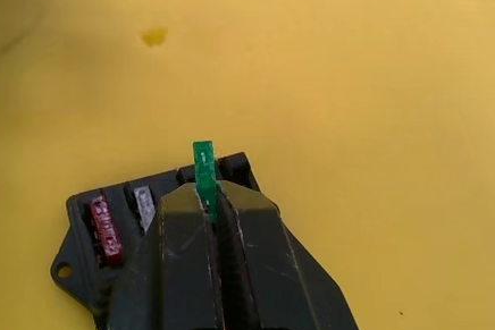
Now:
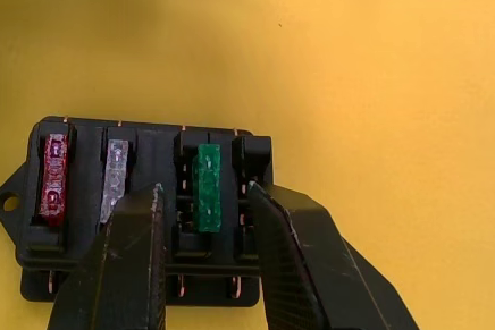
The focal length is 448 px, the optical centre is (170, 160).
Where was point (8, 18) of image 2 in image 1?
[29, 125]
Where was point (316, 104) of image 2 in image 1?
[281, 133]
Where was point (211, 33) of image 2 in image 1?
[187, 99]
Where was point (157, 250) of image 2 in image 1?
on the gripper
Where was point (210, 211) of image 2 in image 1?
moved
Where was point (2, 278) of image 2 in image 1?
[77, 326]
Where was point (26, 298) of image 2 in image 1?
out of view
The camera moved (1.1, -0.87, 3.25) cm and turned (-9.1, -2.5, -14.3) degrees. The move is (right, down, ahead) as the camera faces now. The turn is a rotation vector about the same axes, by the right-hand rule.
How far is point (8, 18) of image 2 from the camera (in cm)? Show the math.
In image 1: (29, 125)
Lens distortion: small
Without the rotation = (29, 125) rotated by (9.1, 2.5, 14.3) degrees = (68, 21)
Shift in x = 68 − 8 = 60 px
Pixels from centre = 68 − 170 = -102 px
Depth = (focal length × move right − pixels from centre × move ahead) / shift = (448 × 1.1 − (-102) × 3.25) / 60 = (492.8 − (-331.5)) / 60 = 824.3 / 60 = 13.7 cm
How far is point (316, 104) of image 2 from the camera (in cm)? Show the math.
In image 1: (281, 133)
Lens distortion: small
Without the rotation = (281, 133) rotated by (9.1, 2.5, 14.3) degrees = (316, 92)
Shift in y = 92 − 104 = -12 px
Pixels from centre = 92 − 160 = -68 px
Depth = (focal length × move down − pixels from centre × move ahead) / shift = (448 × (-0.87) − (-68) × 3.25) / (-12) = (-389.76 − (-221)) / (-12) = -168.76 / (-12) = 14.1 cm
